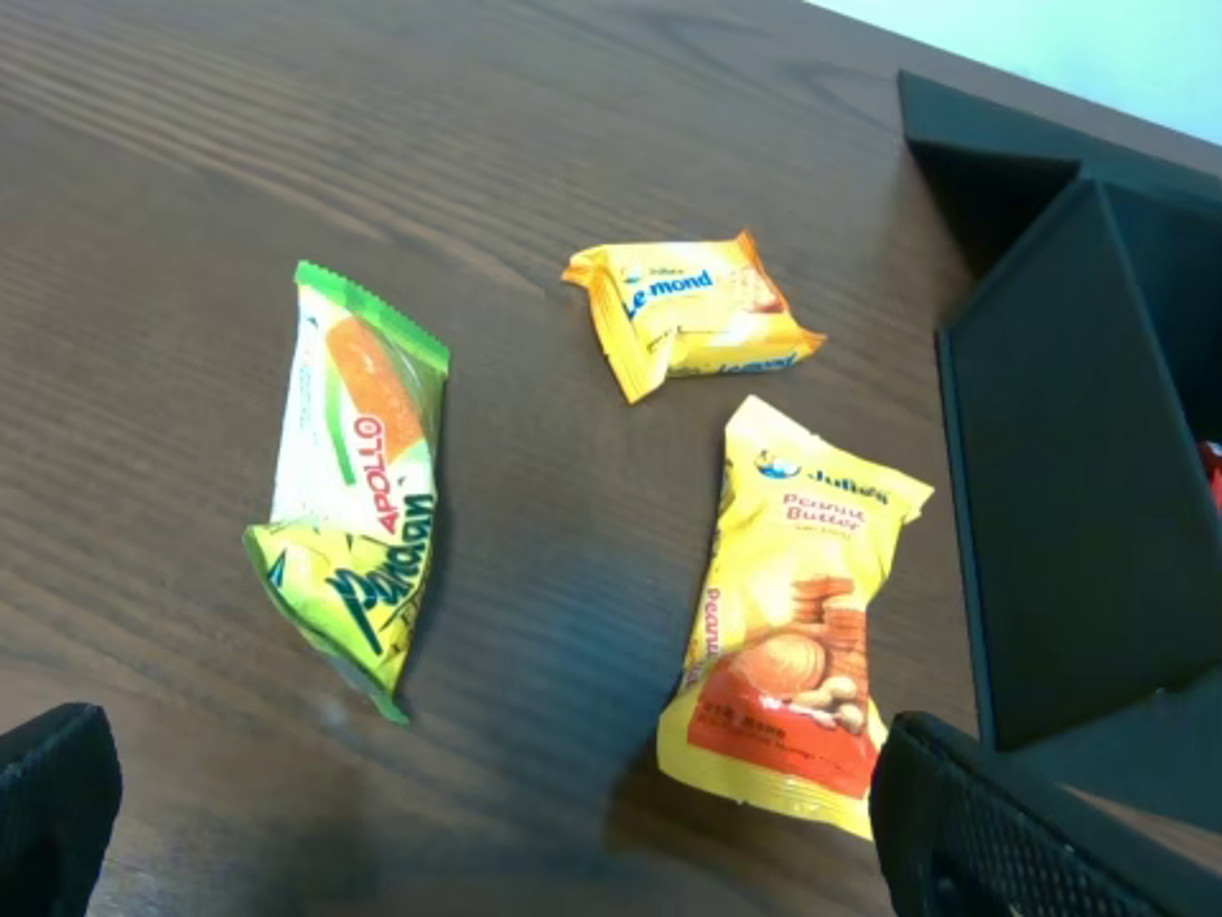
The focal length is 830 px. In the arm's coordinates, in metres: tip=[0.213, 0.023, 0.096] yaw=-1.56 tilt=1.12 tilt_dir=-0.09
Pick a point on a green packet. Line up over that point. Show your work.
Green packet: pixel (339, 548)
Where the gripper would land: (382, 907)
Error right in the image ≈ -0.019 m
Error up in the image ≈ 0.071 m
Image right, in the arm's axes = (cos(yaw), sin(yaw)) = (cos(-1.56), sin(-1.56)) = (0.011, -1.000)
Image up, in the arm's axes = (-sin(yaw), cos(yaw)) = (1.000, 0.011)
Move = error right × image right + error up × image up = -0.019 × (0.011, -1.000) + 0.071 × (1.000, 0.011) = (0.071, 0.020) m
Target = tip + move = (0.213, 0.023) + (0.071, 0.020) = (0.284, 0.043) m
Length of the move = √(0.071² + 0.020²) = 0.074 m
Lined up to begin with (within 0.02 m)? 0.074 ≥ 0.02, so no
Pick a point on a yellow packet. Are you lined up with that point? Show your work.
Yellow packet: pixel (770, 724)
Where the gripper would land: (382, 907)
Error right in the image ≈ 0.086 m
Error up in the image ≈ 0.039 m
Image right, in the arm's axes = (cos(yaw), sin(yaw)) = (cos(-1.56), sin(-1.56)) = (0.011, -1.000)
Image up, in the arm's axes = (-sin(yaw), cos(yaw)) = (1.000, 0.011)
Move = error right × image right + error up × image up = 0.086 × (0.011, -1.000) + 0.039 × (1.000, 0.011) = (0.040, -0.086) m
Target = tip + move = (0.213, 0.023) + (0.040, -0.086) = (0.253, -0.063) m
Length of the move = √(0.040² + (-0.086)²) = 0.095 m
Lined up (within 0.02 m)? 0.095 ≥ 0.02, so no
